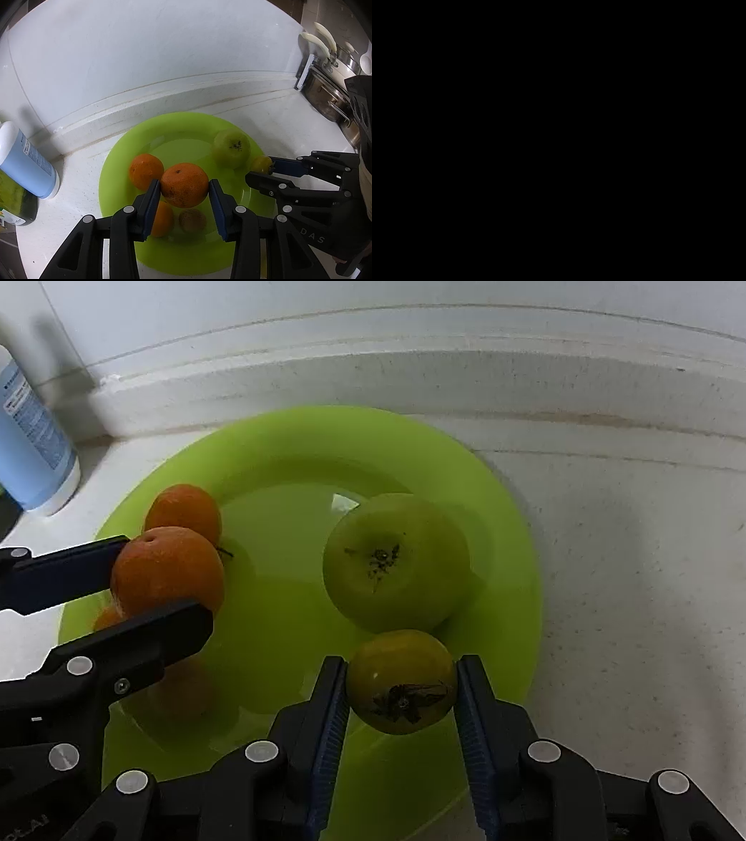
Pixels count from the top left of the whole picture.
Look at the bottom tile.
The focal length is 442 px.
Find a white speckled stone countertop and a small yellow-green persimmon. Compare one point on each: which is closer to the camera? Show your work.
White speckled stone countertop: pixel (717, 630), depth ~ 15.3 cm
Small yellow-green persimmon: pixel (401, 681), depth ~ 10.8 cm
Compare the depths: 10.8 < 15.3
Answer: small yellow-green persimmon
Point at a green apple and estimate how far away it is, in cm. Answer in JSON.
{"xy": [395, 561], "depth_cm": 13.6}
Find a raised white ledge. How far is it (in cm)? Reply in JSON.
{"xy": [467, 358], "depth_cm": 21.3}
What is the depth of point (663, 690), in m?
0.14
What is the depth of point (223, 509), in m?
0.21
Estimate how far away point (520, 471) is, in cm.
21.5
